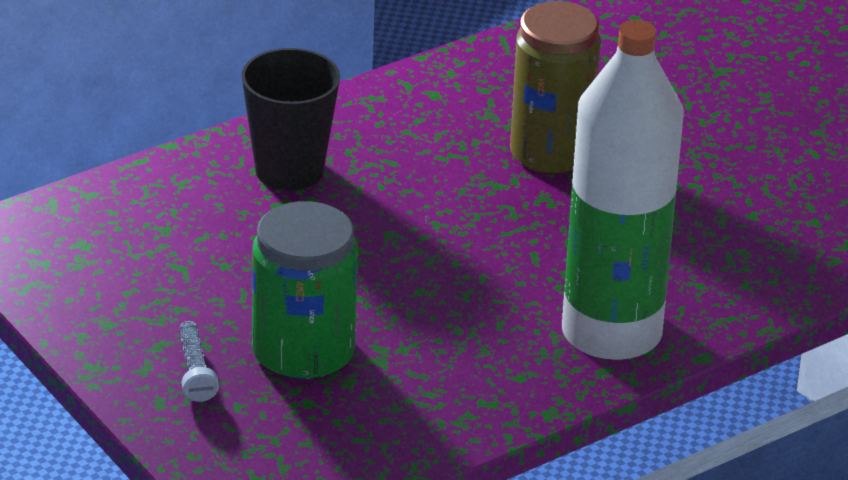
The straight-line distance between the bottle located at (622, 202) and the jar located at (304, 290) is 0.27 m.
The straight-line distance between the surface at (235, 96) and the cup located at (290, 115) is 1.69 m.
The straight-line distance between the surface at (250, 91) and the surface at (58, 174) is 1.60 m.
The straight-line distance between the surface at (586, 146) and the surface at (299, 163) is 0.37 m.
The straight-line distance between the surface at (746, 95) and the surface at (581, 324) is 0.43 m.
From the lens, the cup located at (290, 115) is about 3.16 m away.
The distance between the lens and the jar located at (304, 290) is 2.94 m.
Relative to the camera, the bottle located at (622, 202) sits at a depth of 2.94 m.
